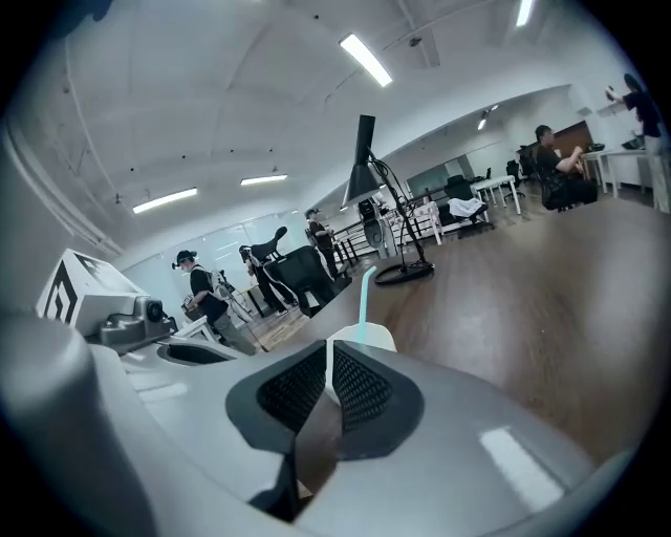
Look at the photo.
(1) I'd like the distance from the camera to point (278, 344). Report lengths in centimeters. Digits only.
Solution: 192
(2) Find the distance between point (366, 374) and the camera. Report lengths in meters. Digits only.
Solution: 0.07
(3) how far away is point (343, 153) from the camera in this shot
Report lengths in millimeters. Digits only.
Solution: 3585
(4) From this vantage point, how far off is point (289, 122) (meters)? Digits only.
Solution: 2.77
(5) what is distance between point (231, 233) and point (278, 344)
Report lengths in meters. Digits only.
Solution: 3.22
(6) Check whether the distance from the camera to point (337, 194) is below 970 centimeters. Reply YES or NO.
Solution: YES
